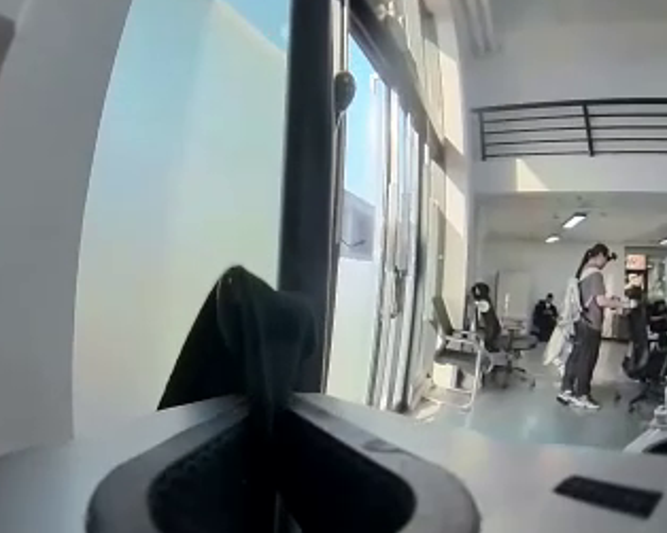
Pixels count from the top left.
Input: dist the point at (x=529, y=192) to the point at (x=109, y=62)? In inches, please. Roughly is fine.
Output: 183 in
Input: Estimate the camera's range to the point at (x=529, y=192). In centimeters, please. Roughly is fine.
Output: 388 cm
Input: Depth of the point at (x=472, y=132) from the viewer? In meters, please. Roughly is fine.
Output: 4.05 m
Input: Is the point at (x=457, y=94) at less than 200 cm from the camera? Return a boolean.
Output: False
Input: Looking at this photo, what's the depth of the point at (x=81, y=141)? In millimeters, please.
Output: 194 mm
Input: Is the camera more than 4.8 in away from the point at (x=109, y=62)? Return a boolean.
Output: True
